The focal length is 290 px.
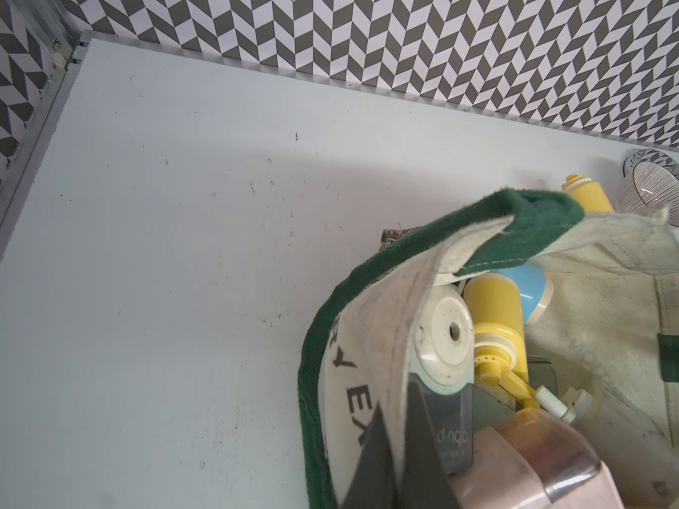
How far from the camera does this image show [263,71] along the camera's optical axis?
0.449m

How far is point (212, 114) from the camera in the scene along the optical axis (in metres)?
0.399

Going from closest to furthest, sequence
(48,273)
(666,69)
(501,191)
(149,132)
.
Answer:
(501,191) → (48,273) → (149,132) → (666,69)

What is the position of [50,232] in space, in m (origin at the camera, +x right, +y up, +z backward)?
(-0.277, 0.020, -0.306)

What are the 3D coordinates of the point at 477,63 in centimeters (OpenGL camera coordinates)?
(21.6, 27.9, -42.7)

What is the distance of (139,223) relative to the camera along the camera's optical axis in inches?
12.67

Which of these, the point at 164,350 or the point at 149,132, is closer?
the point at 164,350

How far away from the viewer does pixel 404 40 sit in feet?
1.327

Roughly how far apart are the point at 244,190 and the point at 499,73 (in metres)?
0.430

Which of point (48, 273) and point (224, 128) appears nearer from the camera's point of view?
point (48, 273)

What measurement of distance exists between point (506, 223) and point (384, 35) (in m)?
0.412

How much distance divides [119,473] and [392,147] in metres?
0.444

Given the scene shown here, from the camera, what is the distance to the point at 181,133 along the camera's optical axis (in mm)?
378

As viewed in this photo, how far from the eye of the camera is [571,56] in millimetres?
412

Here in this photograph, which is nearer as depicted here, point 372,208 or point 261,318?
point 261,318

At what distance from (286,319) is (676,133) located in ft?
2.738

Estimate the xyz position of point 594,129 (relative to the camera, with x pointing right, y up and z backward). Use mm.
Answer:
(507, 232, -517)

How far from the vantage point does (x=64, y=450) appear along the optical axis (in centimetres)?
24.1

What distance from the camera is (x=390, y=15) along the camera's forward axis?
0.381 m

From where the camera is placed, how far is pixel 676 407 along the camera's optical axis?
0.702 feet

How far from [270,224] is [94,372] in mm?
199

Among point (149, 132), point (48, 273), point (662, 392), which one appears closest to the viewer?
point (662, 392)

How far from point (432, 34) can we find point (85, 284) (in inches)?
19.68
